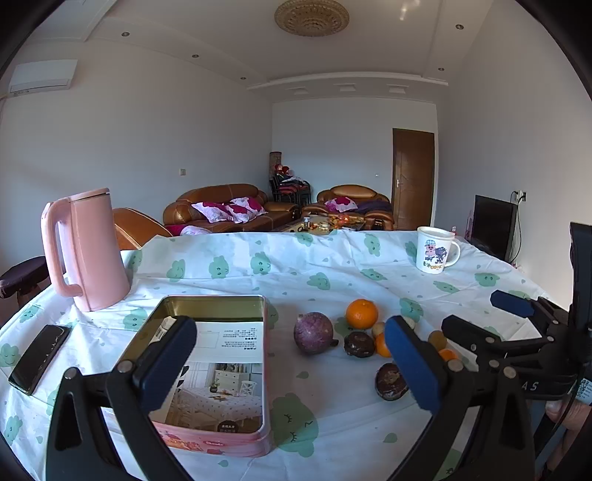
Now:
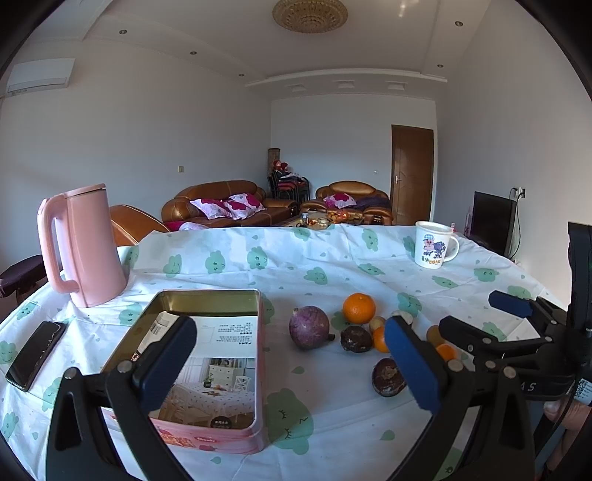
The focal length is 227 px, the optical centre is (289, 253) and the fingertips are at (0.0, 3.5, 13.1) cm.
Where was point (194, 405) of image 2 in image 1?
[200, 410]
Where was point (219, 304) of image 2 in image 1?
[224, 310]
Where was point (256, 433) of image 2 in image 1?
[263, 437]
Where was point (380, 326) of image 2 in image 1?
[382, 330]
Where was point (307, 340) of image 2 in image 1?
[311, 346]
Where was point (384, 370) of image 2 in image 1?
[387, 374]
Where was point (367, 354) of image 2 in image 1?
[370, 359]
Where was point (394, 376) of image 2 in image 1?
[396, 380]
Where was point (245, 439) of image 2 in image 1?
[253, 443]
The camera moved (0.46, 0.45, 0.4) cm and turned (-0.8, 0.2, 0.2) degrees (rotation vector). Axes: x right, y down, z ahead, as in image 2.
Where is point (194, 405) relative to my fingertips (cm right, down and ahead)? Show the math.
In image 1: (200, 410)
Lens distortion: too large to triangulate
Depth by eye ≈ 16.3 cm
Right of the camera ≈ -8.9 cm
Down from the camera ≈ 14.3 cm
Offset = (right, down, depth) − fingertips = (-8.9, 14.3, 16.3) − (0.0, 3.5, 13.1) = (-8.9, 10.8, 3.2) cm
If I closed now, would that point be between the fingertips? no
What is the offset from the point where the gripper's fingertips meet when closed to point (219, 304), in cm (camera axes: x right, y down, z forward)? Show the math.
In image 1: (224, 310)
Lens distortion: small
Corrected for the turn = (224, 310) rotated by (0.8, -0.2, -0.2) degrees = (224, 307)
Shift in x = 224 − 219 = 5 px, too small to triangulate
Depth by eye ≈ 30.0 cm
Right of the camera ≈ -9.8 cm
Down from the camera ≈ 7.2 cm
Offset = (right, down, depth) − fingertips = (-9.8, 7.2, 30.0) − (0.0, 3.5, 13.1) = (-9.8, 3.7, 16.9) cm
If I closed now, would that point be between the fingertips? no
